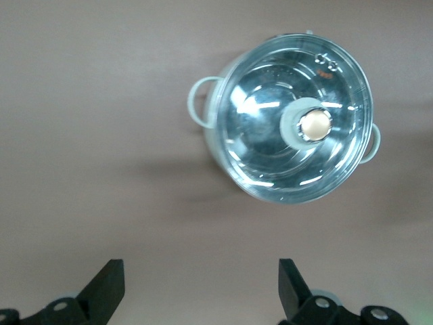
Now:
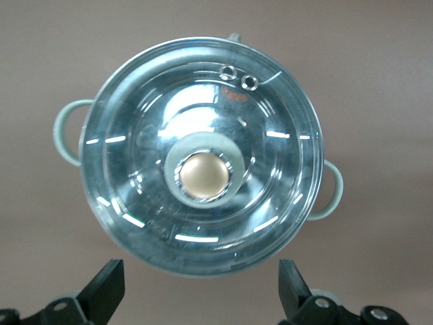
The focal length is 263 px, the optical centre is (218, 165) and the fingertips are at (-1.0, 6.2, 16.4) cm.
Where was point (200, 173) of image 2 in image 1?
[316, 122]
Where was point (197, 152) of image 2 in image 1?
[312, 109]
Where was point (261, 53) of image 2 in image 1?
[338, 46]
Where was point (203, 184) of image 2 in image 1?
[317, 130]
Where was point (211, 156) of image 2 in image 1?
[320, 112]
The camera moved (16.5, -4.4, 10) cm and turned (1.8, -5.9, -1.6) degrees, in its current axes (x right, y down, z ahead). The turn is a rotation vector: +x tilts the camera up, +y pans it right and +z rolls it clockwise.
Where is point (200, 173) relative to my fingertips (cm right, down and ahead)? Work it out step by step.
Same point in image 1: (316, 122)
Lens distortion: small
Without the rotation = (316, 122) rotated by (-1.8, 5.9, 1.6) degrees = (349, 132)
Parallax in x = 349 - 200 = 149 px
Pixels from centre = 349 - 218 = 131 px
Depth = (focal length * move right - pixels from centre * move ahead) / parallax = (263 * 16.5 - 131 * 10) / 149 = (4339.5 - 1310) / 149 = 3029.5 / 149 = 20.3 cm
Right of the camera = (x - centre x) * depth / focal length = (200 - 218) * 20.3 / 263 = -1.4 cm
Down from the camera = (y - centre y) * depth / focal length = (173 - 165) * 20.3 / 263 = 0.6 cm
From the fingertips = (right, down, depth) - fingertips = (-1.4, 0.6, 20.3) - (-1.0, 6.2, 16.4) = (-0.4, -5.6, 3.9) cm
Is that point where the fingertips would close? no
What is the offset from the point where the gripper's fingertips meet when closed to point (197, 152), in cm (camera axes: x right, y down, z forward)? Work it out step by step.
Same point in image 1: (312, 109)
Lens distortion: small
Without the rotation = (312, 109) rotated by (-1.8, 5.9, 1.6) degrees = (345, 118)
Parallax in x = 345 - 197 = 148 px
Pixels from centre = 345 - 218 = 127 px
Depth = (focal length * move right - pixels from centre * move ahead) / parallax = (263 * 16.5 - 127 * 10) / 148 = (4339.5 - 1270) / 148 = 3069.5 / 148 = 20.7 cm
Right of the camera = (x - centre x) * depth / focal length = (197 - 218) * 20.7 / 263 = -1.7 cm
Down from the camera = (y - centre y) * depth / focal length = (152 - 165) * 20.7 / 263 = -1.0 cm
From the fingertips = (right, down, depth) - fingertips = (-1.7, -1.0, 20.7) - (-1.0, 6.2, 16.4) = (-0.7, -7.2, 4.3) cm
Is that point where the fingertips would close? no
